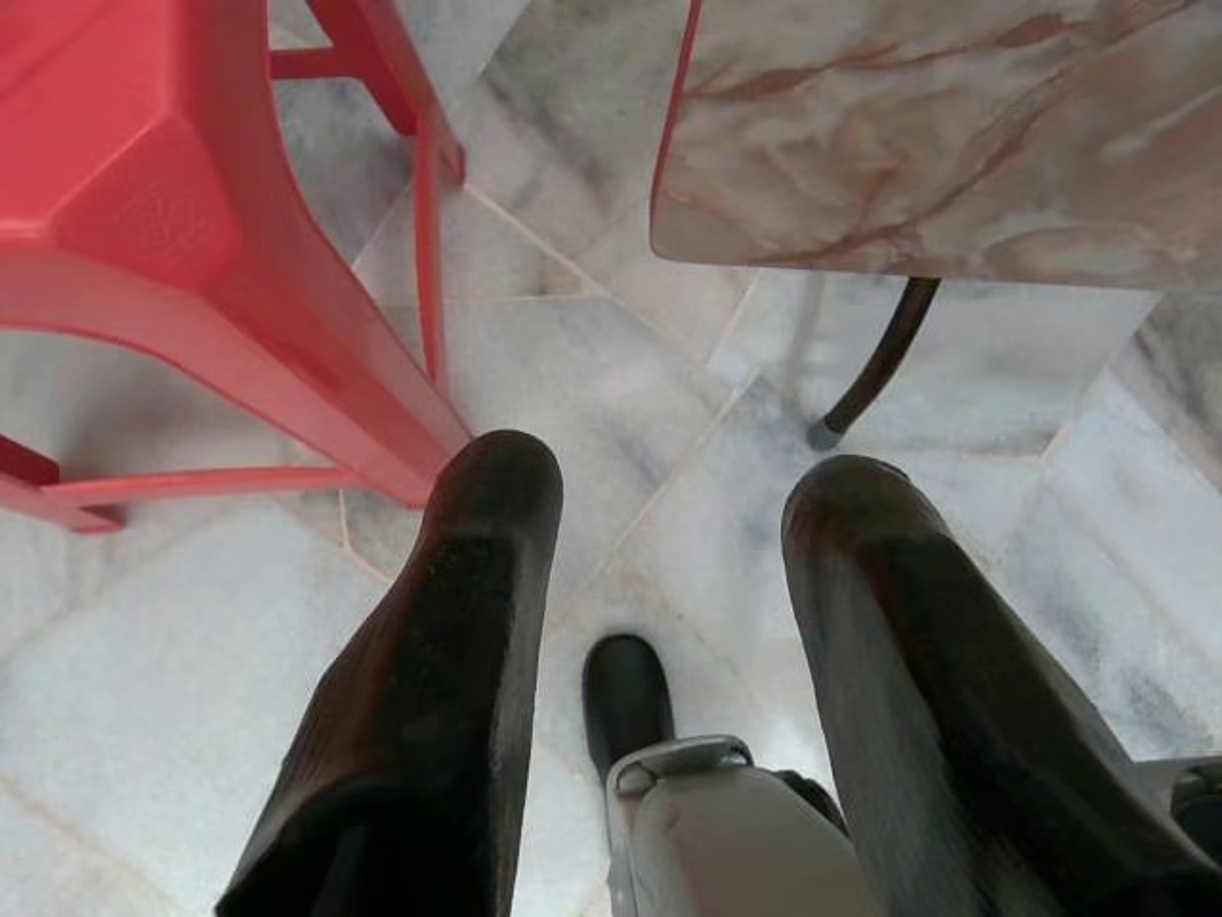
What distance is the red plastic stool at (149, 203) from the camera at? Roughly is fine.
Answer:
The camera is 9 inches from the red plastic stool at (149, 203).
